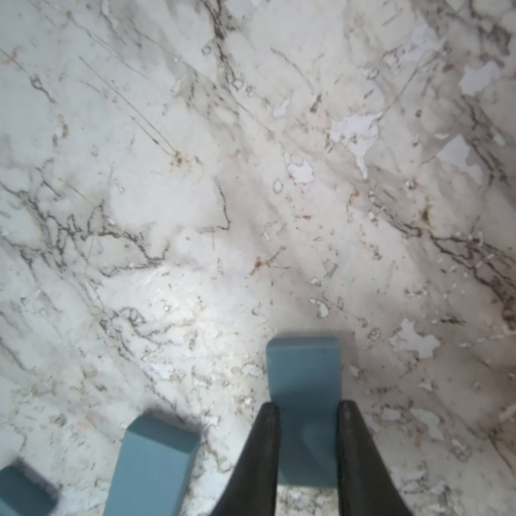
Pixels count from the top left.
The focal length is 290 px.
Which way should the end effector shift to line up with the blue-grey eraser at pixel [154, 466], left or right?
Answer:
Left.
